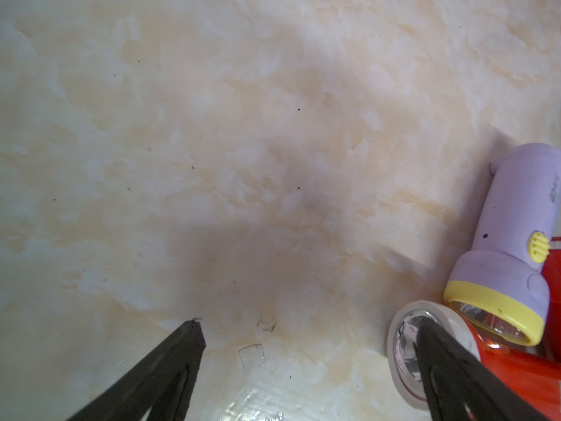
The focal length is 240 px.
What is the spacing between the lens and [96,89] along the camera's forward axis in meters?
0.134

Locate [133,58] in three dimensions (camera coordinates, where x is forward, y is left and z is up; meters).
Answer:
(0.139, 0.081, 0.080)

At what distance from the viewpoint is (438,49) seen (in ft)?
0.569

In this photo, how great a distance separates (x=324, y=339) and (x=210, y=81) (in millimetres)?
155

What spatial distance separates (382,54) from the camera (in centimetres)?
16.5

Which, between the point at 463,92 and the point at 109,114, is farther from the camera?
the point at 463,92

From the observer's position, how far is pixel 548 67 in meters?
0.191

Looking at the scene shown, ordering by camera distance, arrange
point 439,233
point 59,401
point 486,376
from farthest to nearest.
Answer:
point 439,233, point 59,401, point 486,376

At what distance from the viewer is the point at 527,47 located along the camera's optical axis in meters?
0.190

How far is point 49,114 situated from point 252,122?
0.100 meters

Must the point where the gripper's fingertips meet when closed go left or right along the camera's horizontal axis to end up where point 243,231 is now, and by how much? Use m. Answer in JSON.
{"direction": "left", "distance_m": 0.030}

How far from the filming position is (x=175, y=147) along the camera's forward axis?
0.444 feet

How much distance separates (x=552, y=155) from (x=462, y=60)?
0.097 meters

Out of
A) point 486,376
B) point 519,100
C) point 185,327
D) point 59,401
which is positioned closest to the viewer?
point 486,376

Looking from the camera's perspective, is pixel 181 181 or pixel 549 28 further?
pixel 549 28

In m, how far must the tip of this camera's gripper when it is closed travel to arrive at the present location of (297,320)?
0.037

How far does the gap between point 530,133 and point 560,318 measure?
0.139 metres

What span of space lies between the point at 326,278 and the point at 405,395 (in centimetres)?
6.3

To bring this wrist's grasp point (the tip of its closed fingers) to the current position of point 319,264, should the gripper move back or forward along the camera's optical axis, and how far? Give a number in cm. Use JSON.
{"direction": "forward", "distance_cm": 4.2}

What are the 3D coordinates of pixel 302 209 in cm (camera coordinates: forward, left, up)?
(14.1, -1.4, 0.1)

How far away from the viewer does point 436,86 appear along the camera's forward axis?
168 millimetres

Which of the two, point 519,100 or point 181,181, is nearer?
point 181,181

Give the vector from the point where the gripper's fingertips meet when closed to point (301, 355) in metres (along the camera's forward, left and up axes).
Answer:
(0.034, -0.002, -0.026)

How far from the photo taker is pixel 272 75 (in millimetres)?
150

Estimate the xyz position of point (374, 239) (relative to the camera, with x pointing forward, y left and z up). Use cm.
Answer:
(14.5, -6.1, -1.7)

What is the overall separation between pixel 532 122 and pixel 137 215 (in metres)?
0.304

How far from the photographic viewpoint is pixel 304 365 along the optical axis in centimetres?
13.0
